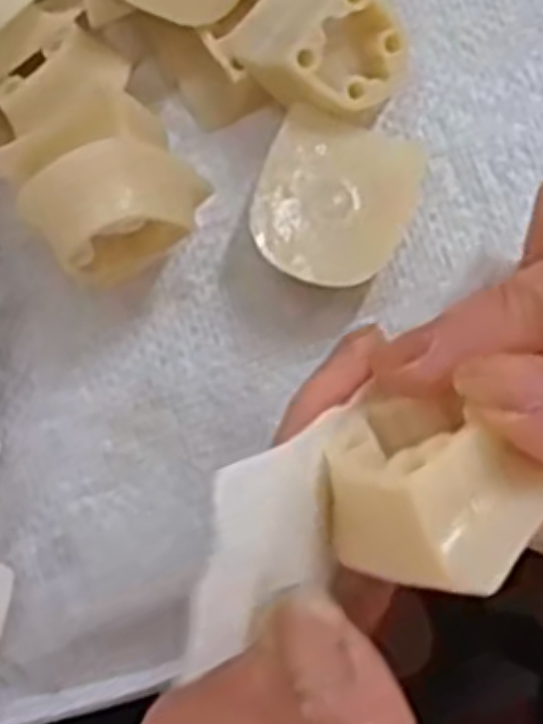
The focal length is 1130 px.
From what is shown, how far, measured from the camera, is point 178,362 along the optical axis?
0.987ft

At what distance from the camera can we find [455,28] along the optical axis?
315 millimetres

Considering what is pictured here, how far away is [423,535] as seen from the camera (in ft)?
0.563

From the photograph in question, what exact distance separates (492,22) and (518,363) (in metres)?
0.171

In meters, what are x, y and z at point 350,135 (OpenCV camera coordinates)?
(0.021, -0.061, 0.297)

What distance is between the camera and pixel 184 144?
31.0 cm

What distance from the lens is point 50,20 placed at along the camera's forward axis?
283 mm

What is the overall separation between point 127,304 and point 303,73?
7.7cm

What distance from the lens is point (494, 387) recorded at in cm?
17.5

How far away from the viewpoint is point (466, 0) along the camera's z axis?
31.6 centimetres

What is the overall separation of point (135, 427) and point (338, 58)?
0.113 meters

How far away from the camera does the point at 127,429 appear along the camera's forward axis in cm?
30.0

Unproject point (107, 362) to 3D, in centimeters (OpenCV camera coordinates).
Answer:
(-4.4, 0.0, 30.2)

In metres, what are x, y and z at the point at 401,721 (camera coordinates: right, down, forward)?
(0.019, 0.052, 0.173)

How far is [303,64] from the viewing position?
0.286m
